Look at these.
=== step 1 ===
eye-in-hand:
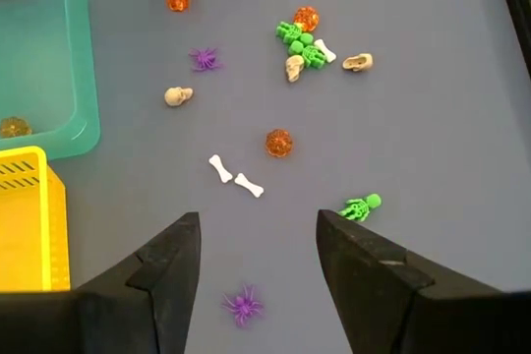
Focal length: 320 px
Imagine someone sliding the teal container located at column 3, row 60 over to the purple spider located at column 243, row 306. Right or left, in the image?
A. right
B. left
A.

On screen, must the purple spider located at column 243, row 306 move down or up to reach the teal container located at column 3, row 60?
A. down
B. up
B.

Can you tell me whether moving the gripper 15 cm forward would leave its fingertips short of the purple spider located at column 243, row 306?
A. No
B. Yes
A.

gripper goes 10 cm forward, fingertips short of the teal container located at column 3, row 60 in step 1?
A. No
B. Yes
B.

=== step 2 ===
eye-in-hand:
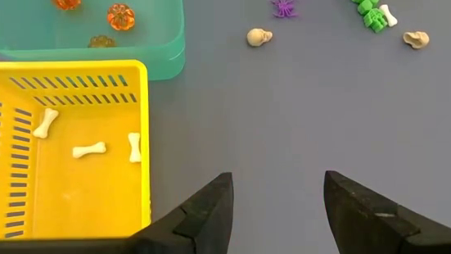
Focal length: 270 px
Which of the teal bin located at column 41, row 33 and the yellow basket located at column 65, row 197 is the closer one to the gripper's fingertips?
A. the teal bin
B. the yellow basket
B.

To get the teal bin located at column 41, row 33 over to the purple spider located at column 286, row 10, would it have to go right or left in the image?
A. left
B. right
B.

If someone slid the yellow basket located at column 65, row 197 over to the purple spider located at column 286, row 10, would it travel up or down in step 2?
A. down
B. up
B.

